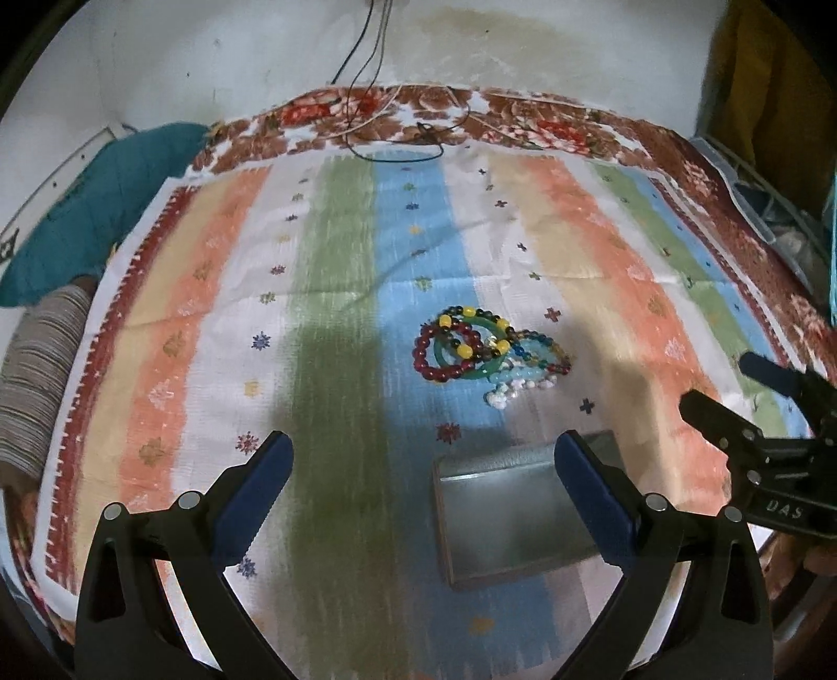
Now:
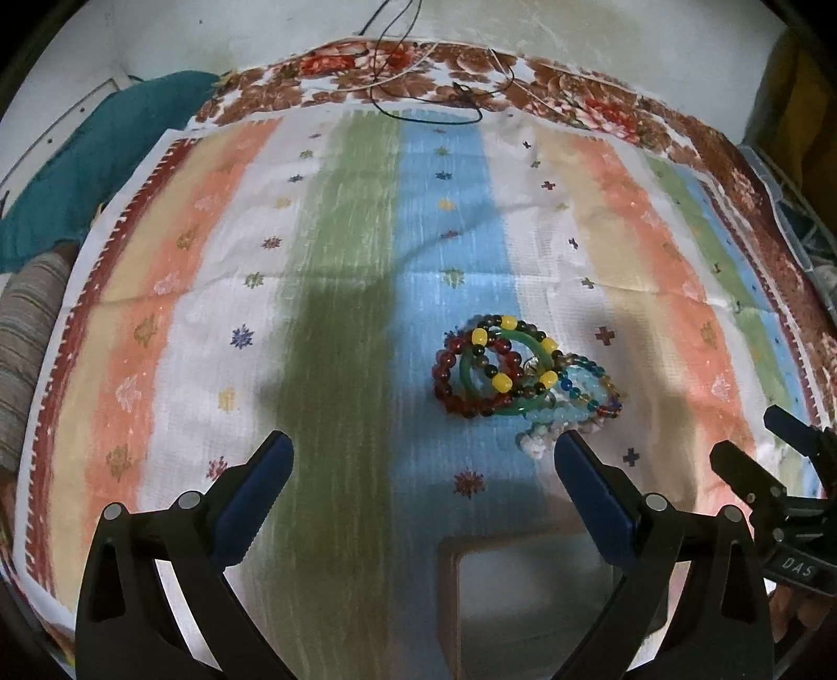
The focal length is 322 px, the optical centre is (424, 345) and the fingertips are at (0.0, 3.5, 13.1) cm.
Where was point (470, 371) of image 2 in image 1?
[442, 350]
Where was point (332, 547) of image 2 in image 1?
[343, 488]
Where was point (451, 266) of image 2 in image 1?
[421, 275]
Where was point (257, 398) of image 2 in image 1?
[276, 384]
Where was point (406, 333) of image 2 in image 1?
[390, 328]
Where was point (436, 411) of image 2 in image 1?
[417, 380]
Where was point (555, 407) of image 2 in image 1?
[512, 369]
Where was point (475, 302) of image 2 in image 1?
[442, 299]
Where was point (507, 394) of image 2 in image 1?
[470, 360]
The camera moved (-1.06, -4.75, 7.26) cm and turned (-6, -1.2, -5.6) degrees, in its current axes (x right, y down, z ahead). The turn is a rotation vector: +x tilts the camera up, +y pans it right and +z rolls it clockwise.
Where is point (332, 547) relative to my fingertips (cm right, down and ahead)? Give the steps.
Match in image 1: (343, 488)
Lens distortion: too large to triangulate
Estimated depth ≈ 17.7 cm
Right of the camera ≈ -6.0 cm
Down from the camera ≈ 13.4 cm
Offset = (right, down, depth) - fingertips = (-6.0, 13.4, 17.7) - (0.0, 3.5, 13.1) = (-6.0, 9.9, 4.6) cm
If I closed now, would that point be between the fingertips? no
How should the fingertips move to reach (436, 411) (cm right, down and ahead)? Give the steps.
Match in image 1: (417, 380)
Lens distortion: small
With the camera's turn undone = (417, 380) rotated by (6, 1.2, 5.6) degrees = (422, 346)
Disparity in y = 346 - 411 = -65 px
Pixels from centre = 346 - 345 = 1 px
Depth = (focal length * move down - pixels from centre * move ahead) / disparity = (322 * (-4.75) - 1 * 7.26) / (-65) = (-1529.5 - 7.26) / (-65) = -1536.76 / (-65) = 23.6 cm
Right of the camera = (x - centre x) * depth / focal length = (436 - 424) * 23.6 / 322 = 0.9 cm
Down from the camera = (y - centre y) * depth / focal length = (411 - 345) * 23.6 / 322 = 4.8 cm
Offset = (right, down, depth) - fingertips = (0.9, 4.8, 23.6) - (0.0, 3.5, 13.1) = (0.9, 1.3, 10.5) cm
If I closed now, would that point be between the fingertips? no
